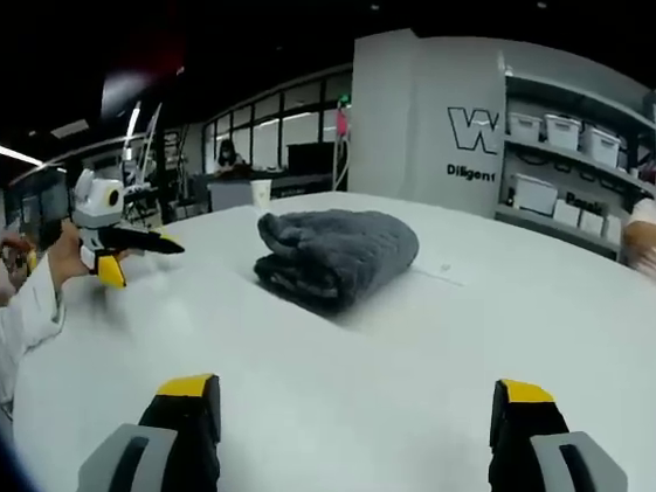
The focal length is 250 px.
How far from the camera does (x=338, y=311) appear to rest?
0.24m

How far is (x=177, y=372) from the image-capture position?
0.504ft

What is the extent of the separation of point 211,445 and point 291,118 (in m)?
4.64

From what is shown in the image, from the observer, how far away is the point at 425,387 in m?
0.15

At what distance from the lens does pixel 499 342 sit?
0.18 meters

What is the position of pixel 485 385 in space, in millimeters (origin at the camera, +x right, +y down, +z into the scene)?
(120, 105, 138)

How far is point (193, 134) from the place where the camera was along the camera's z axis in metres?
5.49

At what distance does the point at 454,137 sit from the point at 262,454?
8.923 ft

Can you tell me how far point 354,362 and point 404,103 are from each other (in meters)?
2.73

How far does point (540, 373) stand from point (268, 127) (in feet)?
16.72

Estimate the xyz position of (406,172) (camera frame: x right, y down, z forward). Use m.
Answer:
(0.814, -0.797, 2.458)

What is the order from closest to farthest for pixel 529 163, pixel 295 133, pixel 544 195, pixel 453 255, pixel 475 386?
pixel 475 386 < pixel 453 255 < pixel 544 195 < pixel 529 163 < pixel 295 133

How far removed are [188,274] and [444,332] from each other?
0.34m

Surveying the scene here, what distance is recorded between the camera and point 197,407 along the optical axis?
0.07 m

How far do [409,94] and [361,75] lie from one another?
63.1 cm

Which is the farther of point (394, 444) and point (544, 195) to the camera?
point (544, 195)

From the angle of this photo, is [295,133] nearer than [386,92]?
No

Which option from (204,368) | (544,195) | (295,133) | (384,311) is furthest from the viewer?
(295,133)

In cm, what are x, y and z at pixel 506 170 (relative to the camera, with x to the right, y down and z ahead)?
(169.1, -78.8, 185.1)

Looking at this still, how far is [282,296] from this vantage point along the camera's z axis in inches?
10.79

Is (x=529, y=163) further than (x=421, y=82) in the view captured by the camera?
No

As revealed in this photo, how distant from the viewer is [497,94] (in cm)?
167.9

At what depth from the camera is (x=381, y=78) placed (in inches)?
89.09
